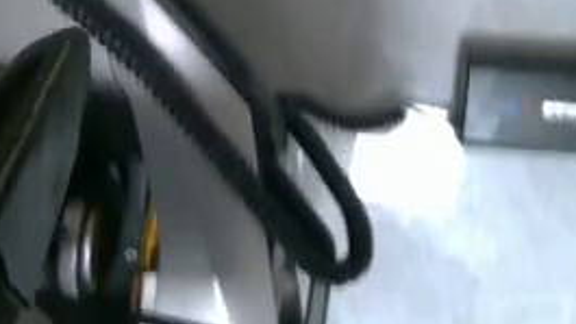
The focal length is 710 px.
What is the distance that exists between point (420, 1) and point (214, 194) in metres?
0.321

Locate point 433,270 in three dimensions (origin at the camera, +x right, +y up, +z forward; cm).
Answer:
(17.2, -12.5, 85.0)

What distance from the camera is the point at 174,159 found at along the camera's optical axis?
534mm

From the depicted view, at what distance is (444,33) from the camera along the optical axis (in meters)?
0.728

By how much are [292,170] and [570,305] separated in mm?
421

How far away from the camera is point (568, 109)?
28.26 inches

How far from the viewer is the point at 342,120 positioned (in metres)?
0.782

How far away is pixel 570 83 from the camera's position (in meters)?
0.709

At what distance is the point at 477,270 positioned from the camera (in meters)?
0.843

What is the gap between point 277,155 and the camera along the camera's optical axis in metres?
0.562

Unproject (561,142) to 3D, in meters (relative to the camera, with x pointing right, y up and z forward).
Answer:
(0.287, 0.021, 0.732)

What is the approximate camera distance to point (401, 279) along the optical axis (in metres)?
0.860

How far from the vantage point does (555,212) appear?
802mm

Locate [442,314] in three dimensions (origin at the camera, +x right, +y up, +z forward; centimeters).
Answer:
(18.6, -18.0, 87.3)
